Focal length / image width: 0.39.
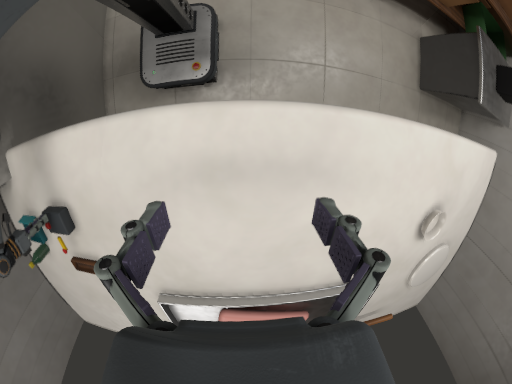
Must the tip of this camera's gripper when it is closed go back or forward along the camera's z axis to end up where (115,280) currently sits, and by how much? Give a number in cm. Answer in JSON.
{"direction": "back", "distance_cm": 7.3}

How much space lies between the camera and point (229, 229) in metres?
0.519

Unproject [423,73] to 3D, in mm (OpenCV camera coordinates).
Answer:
(1372, -971, 1002)

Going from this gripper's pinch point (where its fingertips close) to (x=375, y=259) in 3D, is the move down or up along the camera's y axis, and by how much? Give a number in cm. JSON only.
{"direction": "down", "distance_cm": 1.8}

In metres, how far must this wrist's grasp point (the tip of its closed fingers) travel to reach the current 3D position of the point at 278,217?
0.384

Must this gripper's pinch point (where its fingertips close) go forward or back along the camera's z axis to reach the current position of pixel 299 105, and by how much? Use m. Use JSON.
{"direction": "forward", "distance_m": 0.255}

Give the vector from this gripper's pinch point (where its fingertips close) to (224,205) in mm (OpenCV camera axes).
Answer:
(-67, 19, 346)

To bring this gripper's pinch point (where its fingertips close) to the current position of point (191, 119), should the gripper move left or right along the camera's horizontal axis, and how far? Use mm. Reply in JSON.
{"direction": "left", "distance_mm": 125}

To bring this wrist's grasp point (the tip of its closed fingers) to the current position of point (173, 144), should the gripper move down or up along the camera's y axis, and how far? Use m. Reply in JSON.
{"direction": "up", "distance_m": 0.120}

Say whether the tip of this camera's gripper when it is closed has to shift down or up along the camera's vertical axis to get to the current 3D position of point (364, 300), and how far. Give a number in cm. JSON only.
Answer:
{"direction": "down", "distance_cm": 3.3}

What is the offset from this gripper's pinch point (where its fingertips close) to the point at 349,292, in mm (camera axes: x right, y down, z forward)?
(48, 26, -73)

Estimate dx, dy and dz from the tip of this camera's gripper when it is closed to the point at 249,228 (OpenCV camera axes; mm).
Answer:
(-6, 83, 384)

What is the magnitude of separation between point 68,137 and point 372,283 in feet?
2.169

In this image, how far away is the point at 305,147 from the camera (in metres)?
0.432

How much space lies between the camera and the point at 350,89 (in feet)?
3.725

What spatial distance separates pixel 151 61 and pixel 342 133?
0.983 m

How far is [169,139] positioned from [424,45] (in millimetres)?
1960

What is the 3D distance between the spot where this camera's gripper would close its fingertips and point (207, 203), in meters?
0.357

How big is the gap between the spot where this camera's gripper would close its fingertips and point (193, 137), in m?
0.320

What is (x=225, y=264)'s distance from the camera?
58.1cm
